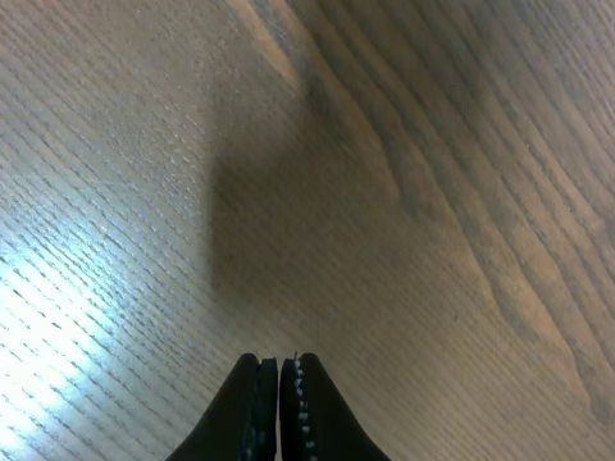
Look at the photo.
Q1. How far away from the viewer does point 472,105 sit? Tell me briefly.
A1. 186 mm.

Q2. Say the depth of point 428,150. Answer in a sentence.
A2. The camera is 183 mm from point 428,150.

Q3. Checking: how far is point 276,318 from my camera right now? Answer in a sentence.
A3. It's about 174 mm away.

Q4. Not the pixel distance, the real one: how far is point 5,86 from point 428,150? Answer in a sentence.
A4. I'd say 164 mm.

